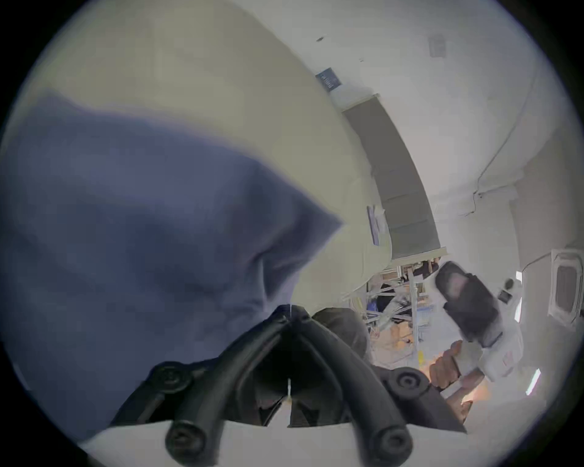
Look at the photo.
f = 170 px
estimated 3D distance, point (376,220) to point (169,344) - 31 in
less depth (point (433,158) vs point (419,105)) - point (419,105)
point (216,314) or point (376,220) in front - point (216,314)
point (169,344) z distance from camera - 4 in
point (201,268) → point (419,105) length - 77 in
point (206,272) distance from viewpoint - 6 in
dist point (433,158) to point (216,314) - 95 in
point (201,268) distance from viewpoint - 6 in
